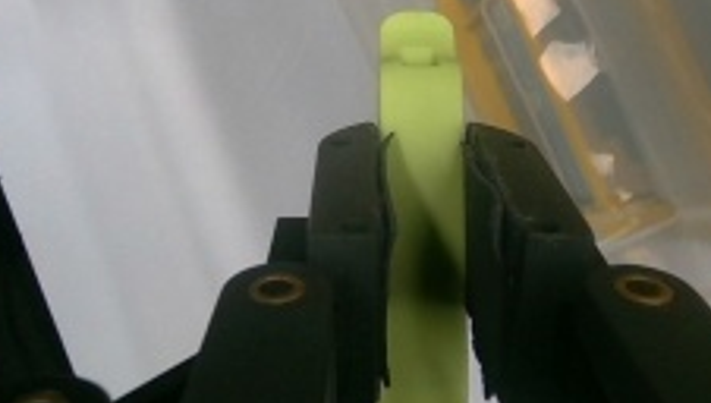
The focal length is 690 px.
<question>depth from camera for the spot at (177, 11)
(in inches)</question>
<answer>Approximately 16.7 inches.</answer>
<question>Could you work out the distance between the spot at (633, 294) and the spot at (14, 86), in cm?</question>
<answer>Roughly 42.5 centimeters in a straight line.</answer>
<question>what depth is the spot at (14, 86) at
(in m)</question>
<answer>Depth: 0.417 meters.</answer>
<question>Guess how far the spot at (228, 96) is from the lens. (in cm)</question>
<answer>42.4 centimeters.</answer>
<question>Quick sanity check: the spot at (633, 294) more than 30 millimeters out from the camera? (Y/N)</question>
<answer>Y.</answer>
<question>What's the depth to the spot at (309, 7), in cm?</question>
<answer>43.0 centimeters from the camera.</answer>
